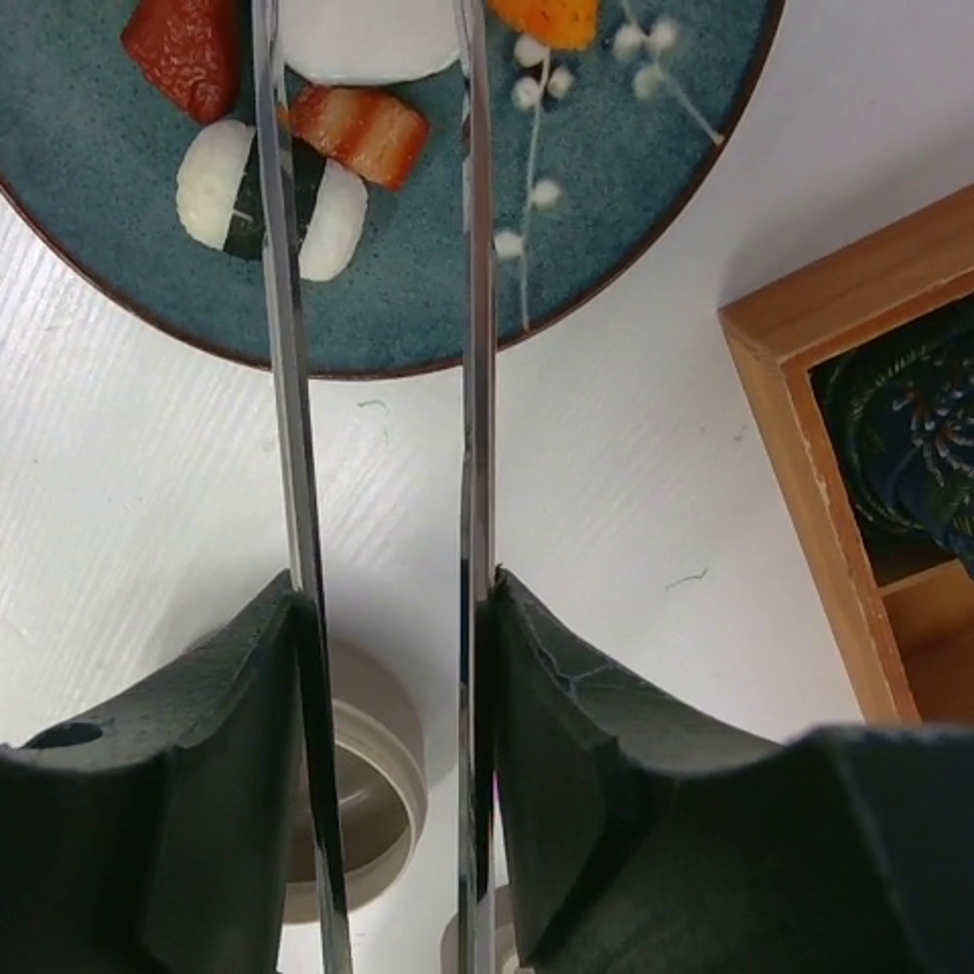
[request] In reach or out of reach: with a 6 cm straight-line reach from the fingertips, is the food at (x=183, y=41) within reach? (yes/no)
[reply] No.
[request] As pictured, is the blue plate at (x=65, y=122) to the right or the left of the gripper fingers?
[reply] Left.
